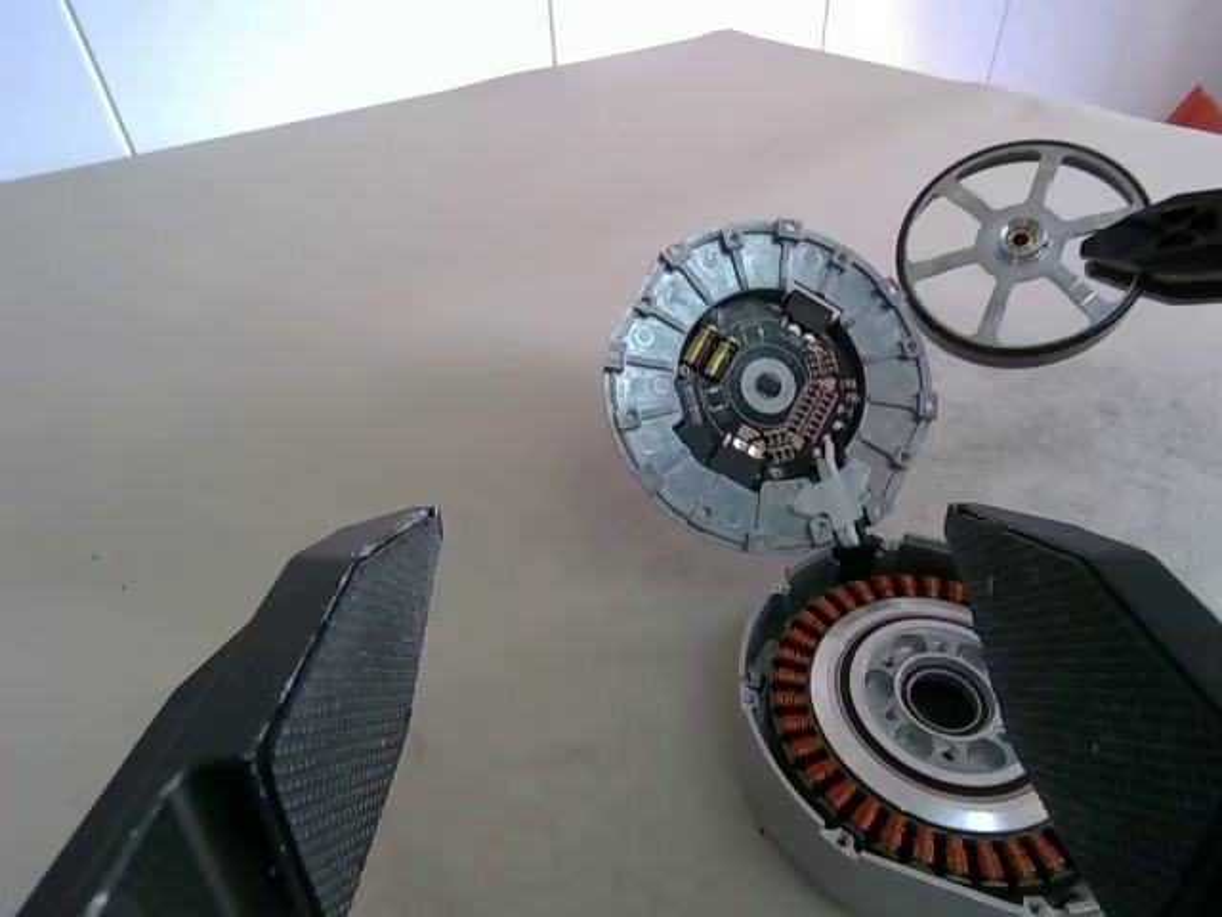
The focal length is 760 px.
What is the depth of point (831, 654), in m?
0.179
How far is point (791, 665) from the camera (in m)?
0.180
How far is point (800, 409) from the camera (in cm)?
20.4
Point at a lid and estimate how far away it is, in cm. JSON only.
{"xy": [770, 396], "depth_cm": 20.6}
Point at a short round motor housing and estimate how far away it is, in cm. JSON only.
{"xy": [884, 778], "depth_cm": 15.7}
